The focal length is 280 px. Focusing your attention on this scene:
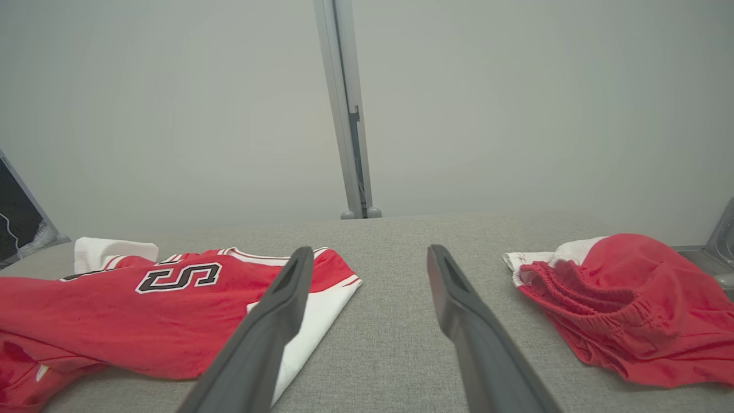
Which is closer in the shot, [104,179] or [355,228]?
[355,228]

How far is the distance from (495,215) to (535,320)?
0.706ft

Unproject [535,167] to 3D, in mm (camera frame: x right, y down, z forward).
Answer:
(418, -148, 692)

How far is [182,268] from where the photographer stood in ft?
0.883

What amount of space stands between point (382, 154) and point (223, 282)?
0.526m

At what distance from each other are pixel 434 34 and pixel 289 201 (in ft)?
1.709

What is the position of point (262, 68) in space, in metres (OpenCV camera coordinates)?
(-0.231, -0.355, 0.628)

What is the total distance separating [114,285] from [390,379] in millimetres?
254

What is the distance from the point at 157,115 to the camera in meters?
0.691

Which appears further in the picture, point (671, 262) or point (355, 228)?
point (355, 228)

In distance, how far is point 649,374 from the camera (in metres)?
0.196

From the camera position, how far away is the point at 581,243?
0.963 ft

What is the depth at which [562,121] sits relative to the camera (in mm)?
636

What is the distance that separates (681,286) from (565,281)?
0.079 metres

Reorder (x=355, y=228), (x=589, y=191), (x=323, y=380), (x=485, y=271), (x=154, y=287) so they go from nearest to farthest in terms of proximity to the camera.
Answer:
1. (x=323, y=380)
2. (x=154, y=287)
3. (x=485, y=271)
4. (x=355, y=228)
5. (x=589, y=191)

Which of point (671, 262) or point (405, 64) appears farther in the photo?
point (405, 64)

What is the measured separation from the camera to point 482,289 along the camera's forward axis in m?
0.294

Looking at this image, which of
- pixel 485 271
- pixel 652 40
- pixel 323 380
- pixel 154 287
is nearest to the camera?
pixel 323 380

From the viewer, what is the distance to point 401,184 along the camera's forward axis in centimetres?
74.2

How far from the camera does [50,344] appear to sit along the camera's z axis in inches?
8.50

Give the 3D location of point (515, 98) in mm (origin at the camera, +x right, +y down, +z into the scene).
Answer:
(333, -288, 622)

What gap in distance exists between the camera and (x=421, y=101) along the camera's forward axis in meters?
0.642

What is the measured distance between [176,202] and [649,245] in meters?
0.981
